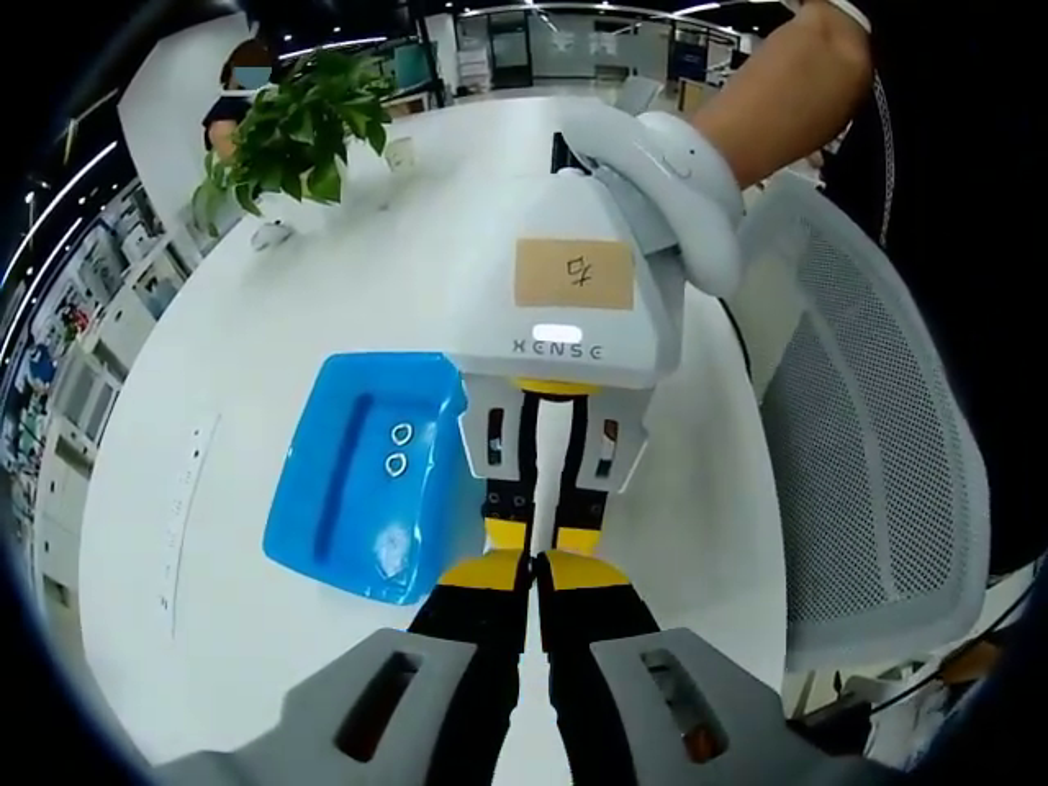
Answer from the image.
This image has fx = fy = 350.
What is the longest measurement of the tan label at [583, 274], in inches? Answer in JSON.
Answer: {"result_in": 1.0}
